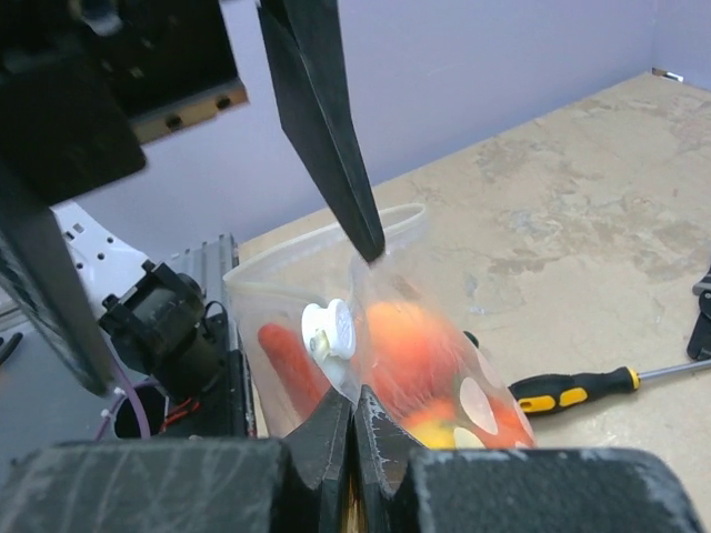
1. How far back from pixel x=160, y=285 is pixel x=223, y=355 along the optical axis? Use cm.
9.6 cm.
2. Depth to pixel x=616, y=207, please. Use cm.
54.7 cm.
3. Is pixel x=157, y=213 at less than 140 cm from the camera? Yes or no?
Yes.
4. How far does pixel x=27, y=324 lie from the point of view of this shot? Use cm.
75.0 cm.
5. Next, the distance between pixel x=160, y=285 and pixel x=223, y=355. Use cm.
13.1 cm.
